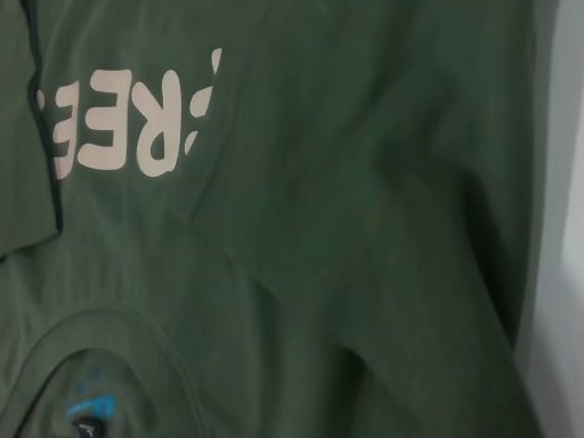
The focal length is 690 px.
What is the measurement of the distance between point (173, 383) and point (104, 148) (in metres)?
0.13

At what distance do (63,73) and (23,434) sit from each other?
0.666 ft

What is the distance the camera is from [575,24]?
215 millimetres

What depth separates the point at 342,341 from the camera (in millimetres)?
250

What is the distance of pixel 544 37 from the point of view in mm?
220

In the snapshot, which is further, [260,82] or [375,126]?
[260,82]

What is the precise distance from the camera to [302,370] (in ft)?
0.87

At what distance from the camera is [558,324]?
21.2 cm

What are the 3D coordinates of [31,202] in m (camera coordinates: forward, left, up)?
(0.405, 0.151, 0.010)

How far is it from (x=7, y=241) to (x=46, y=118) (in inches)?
3.08

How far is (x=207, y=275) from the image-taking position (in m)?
0.30

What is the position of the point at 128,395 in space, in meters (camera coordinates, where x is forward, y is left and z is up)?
(0.329, 0.077, -0.083)

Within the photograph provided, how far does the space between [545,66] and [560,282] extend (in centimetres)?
6.8

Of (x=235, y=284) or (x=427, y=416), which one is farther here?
(x=235, y=284)

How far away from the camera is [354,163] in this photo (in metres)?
0.26

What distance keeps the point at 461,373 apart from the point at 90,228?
0.22 metres

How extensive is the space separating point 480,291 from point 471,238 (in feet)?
0.06

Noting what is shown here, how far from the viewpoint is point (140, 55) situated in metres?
0.35

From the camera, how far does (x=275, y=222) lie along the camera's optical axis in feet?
0.91

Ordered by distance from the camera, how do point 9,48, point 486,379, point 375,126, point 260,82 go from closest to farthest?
point 486,379 → point 375,126 → point 260,82 → point 9,48

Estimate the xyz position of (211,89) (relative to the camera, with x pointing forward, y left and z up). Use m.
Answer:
(0.318, 0.037, 0.060)

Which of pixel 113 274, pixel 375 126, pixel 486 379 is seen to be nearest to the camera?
pixel 486 379
